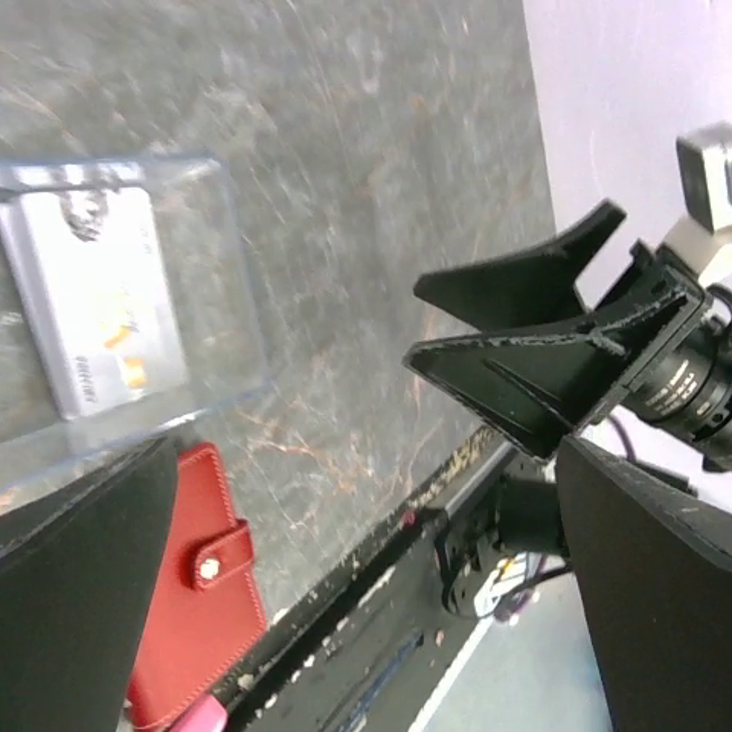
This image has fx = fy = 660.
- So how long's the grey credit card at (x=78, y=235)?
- 8.6 centimeters.
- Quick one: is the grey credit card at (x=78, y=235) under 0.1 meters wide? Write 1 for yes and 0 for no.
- 1
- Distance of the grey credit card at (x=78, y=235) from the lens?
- 25.6 centimeters.
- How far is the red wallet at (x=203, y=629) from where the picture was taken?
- 30.1 centimeters.
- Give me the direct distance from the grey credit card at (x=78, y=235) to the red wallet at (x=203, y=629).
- 18.1 centimeters.
